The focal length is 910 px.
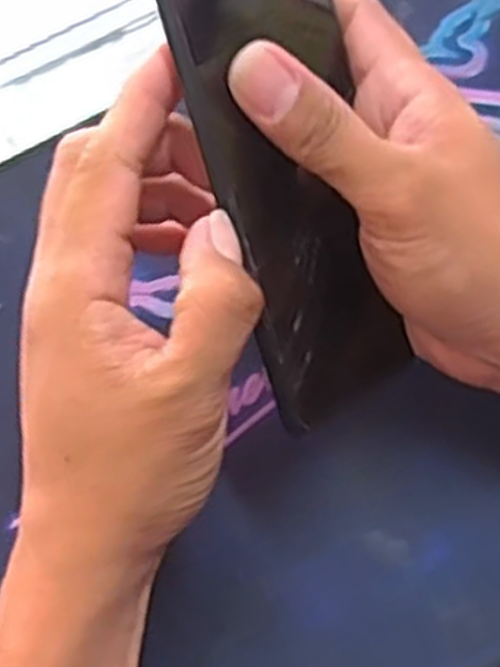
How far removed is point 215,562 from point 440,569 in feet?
0.29

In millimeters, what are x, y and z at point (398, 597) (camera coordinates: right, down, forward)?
(57, 102, 338)

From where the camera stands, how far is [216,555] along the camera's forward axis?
0.34m

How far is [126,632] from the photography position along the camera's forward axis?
0.29m

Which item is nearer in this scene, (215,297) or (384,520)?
(215,297)

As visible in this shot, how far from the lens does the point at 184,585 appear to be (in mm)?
341

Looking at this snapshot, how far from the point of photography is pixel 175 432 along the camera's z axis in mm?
269

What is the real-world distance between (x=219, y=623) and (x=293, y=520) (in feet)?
0.16

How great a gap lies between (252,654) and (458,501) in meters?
0.10

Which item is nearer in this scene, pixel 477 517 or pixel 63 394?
pixel 63 394

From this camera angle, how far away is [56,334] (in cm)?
27.2

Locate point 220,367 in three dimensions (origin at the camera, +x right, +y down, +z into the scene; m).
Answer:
(-0.008, 0.010, 0.268)

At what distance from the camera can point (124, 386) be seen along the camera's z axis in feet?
0.89

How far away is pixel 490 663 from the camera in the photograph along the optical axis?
12.87 inches

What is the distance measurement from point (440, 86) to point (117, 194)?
11.4 centimetres

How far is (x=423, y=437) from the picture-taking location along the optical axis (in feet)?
1.16

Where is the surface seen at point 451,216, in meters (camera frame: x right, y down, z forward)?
(0.062, -0.035, 0.285)

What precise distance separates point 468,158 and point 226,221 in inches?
3.11

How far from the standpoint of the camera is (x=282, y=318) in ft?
0.99

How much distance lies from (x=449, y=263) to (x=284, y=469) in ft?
0.37
